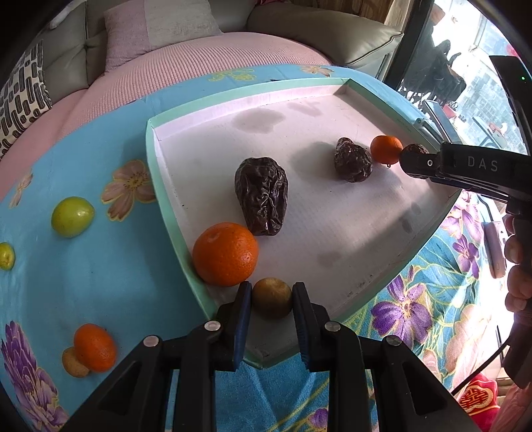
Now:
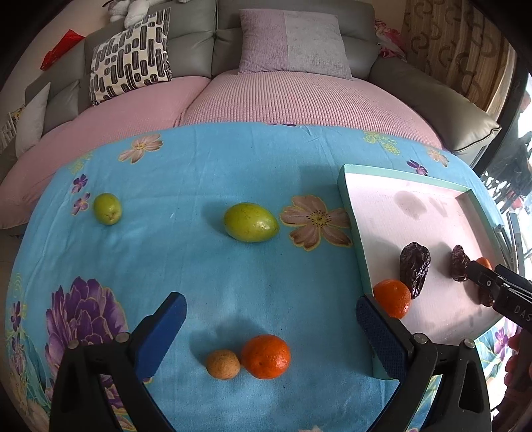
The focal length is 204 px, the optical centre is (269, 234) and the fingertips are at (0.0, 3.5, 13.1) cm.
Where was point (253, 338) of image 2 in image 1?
[78, 329]
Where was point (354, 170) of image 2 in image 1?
[167, 115]
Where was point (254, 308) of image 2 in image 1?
[83, 300]
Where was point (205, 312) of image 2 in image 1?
[58, 315]
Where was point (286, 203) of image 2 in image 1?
[107, 181]
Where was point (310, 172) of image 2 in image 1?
[135, 139]
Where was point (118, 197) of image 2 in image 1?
[10, 242]
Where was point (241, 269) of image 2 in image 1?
[72, 264]
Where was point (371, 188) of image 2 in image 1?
[197, 125]
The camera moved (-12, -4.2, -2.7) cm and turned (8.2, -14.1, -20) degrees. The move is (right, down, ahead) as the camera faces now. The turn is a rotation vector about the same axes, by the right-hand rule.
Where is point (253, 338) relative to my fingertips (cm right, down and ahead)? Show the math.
In image 1: (78, 329)
Lens distortion: too large to triangulate
Depth by eye: about 14.0 cm
Right of the camera: about -1.2 cm
Down from the camera: about 7.8 cm
Offset = (right, down, depth) - fingertips = (-1.2, 7.8, 14.0) - (0.0, 3.5, 13.1) = (-1.2, 4.3, 0.9) cm
Between the fingers? no
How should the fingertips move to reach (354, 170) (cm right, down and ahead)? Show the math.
In image 1: (167, 115)
Lens distortion: too large to triangulate
Depth by eye: about 22.9 cm
Right of the camera: about 10.5 cm
Down from the camera: about -7.9 cm
Offset = (right, down, depth) - fingertips = (10.5, -7.9, 22.9) - (0.0, 3.5, 13.1) = (10.5, -11.4, 9.8) cm
Between the fingers? no
